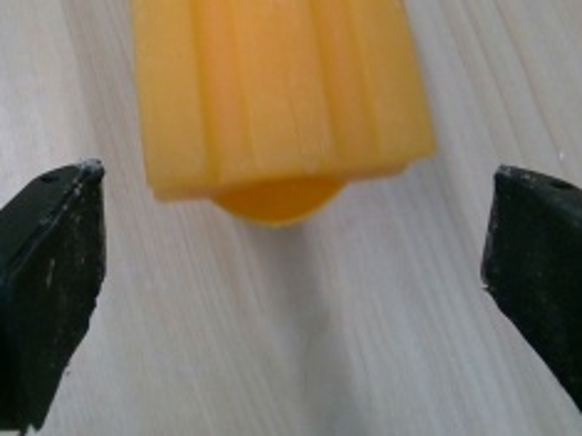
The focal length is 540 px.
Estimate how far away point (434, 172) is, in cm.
21.9
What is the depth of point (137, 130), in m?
0.217
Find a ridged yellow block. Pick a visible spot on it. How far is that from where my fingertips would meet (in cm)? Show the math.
Where the fingertips would meet: pixel (284, 184), depth ≈ 11.2 cm
Ridged yellow block: pixel (281, 92), depth ≈ 13.2 cm
Forward = object depth − fingertip depth = 13.2 − 11.2 = 2.0 cm
Right of the fingertips ≈ 0.1 cm
Down from the fingertips ≈ -2.1 cm
Straight-line distance = √(forward² + right² + down²) = √(2.0² + 0.1² + (-2.1)²) = 2.9 cm
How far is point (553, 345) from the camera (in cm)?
7.9
